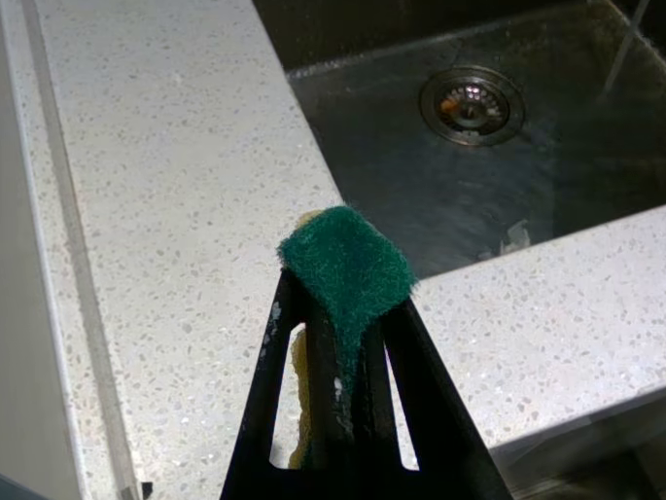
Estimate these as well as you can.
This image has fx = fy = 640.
What width must the gripper clear to close on the drain? -> 118 millimetres
